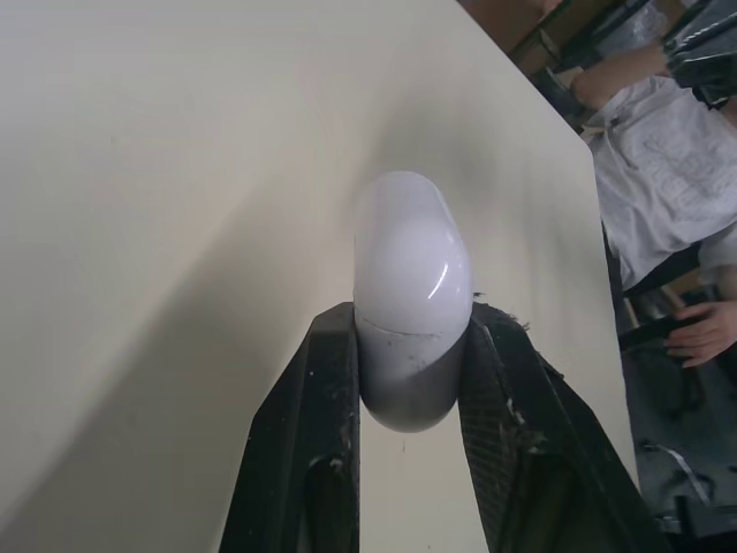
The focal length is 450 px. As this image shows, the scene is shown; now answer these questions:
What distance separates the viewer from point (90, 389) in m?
0.11

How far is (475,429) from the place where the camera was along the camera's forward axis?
72 millimetres

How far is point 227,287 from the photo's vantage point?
5.81 inches

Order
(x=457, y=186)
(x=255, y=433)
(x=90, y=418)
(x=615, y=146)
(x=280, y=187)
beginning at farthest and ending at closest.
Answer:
(x=615, y=146) > (x=457, y=186) > (x=280, y=187) > (x=90, y=418) > (x=255, y=433)

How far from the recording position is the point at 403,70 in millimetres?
330

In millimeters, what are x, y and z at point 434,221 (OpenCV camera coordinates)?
(11, -9, 76)

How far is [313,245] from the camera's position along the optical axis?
181 mm

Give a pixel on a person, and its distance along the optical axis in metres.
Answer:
[673,149], 0.975 metres

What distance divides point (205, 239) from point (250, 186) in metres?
0.04

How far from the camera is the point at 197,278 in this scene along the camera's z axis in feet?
0.47

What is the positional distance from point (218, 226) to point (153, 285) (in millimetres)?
34

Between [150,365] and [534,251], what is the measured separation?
0.27 meters

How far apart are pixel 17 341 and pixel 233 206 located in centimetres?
8.0

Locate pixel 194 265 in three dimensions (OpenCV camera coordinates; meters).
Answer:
(-0.055, -0.003, 0.145)

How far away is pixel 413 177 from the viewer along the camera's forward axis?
0.294 feet

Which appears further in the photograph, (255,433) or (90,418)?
(90,418)

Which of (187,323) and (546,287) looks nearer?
(187,323)

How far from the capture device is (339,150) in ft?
0.75
